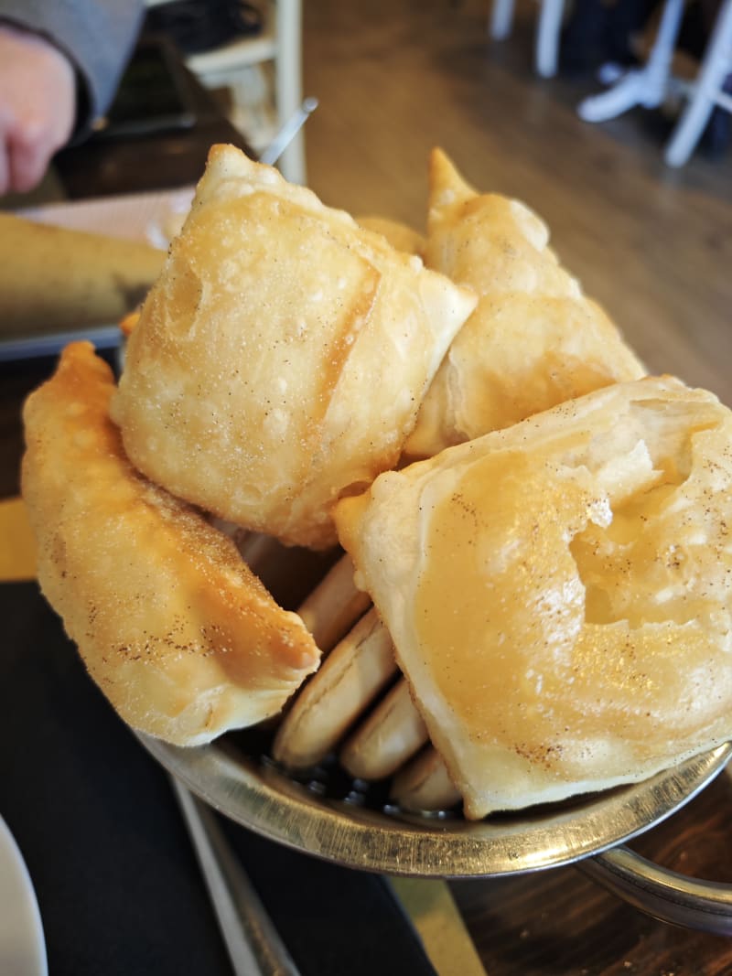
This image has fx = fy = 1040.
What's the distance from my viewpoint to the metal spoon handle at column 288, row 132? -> From the viewpoint of this photo, the metal spoon handle at column 288, row 132 is 29.8 centimetres away.
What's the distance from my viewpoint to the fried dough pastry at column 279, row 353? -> From the viewpoint of this photo, the fried dough pastry at column 279, row 353 is 21.3 centimetres away.
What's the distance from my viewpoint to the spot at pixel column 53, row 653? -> From the viewpoint of this photo, the spot at pixel column 53, row 653 is 27.4 centimetres away.
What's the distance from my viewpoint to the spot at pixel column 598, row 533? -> From the viewpoint of this photo, the spot at pixel column 598, row 533 is 20.5 centimetres away.
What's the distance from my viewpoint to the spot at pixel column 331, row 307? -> From the viewpoint of this photo, the spot at pixel column 331, row 307 is 21.3 centimetres away.
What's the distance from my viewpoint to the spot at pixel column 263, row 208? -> From the viewpoint of this photo, the spot at pixel column 263, row 208 is 21.3 centimetres away.
